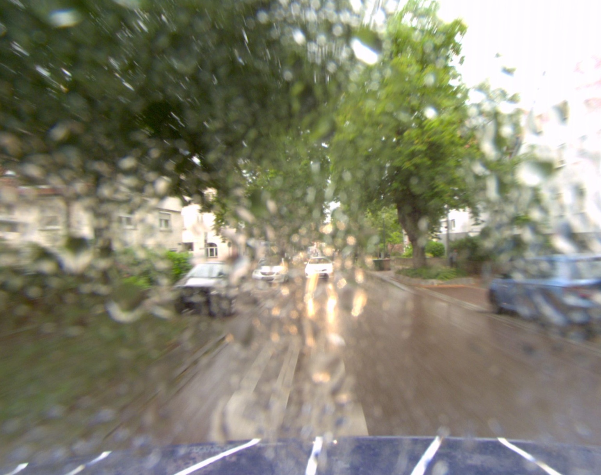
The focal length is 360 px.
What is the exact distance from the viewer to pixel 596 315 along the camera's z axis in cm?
544

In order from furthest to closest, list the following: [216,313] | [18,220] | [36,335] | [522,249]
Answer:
[18,220] → [522,249] → [216,313] → [36,335]

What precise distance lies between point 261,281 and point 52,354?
12733 millimetres

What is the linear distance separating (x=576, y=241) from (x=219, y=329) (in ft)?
60.2

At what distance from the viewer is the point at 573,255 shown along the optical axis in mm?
16697

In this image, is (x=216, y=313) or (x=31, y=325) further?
(x=216, y=313)

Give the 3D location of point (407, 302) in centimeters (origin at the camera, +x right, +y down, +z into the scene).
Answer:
(361, 218, 1152)

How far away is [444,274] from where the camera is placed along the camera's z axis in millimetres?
15613

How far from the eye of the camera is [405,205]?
1681 centimetres

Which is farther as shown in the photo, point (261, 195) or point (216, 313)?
point (261, 195)

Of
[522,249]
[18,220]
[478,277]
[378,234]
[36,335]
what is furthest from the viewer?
[378,234]

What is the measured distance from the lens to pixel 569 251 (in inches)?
696

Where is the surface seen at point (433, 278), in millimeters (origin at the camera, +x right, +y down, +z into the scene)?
(6210, 1911, 16025)

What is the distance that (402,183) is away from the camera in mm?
14274

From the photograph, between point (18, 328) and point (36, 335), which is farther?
point (36, 335)

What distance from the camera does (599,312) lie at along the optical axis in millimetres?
5488

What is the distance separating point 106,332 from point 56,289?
3490 mm

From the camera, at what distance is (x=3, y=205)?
66.2 feet

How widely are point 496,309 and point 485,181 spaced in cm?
962

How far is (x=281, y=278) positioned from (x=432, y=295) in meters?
7.74

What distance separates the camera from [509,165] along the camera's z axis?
55.2ft

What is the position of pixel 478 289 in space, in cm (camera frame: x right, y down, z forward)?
(721, 212, 1381)

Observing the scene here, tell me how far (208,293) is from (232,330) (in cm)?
125
